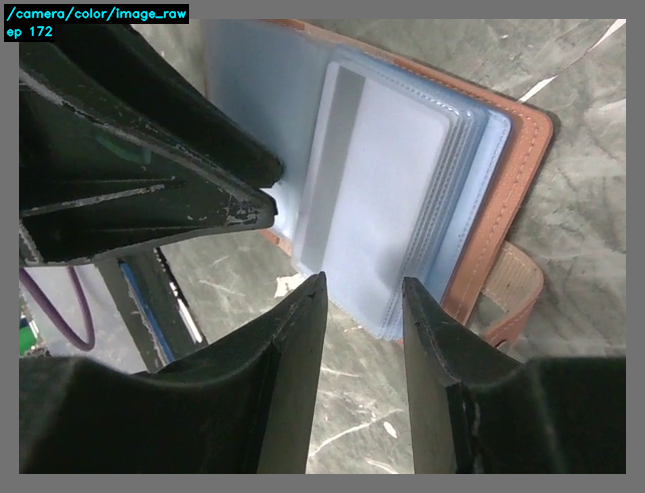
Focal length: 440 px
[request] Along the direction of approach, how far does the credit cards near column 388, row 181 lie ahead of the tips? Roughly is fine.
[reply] 3 cm
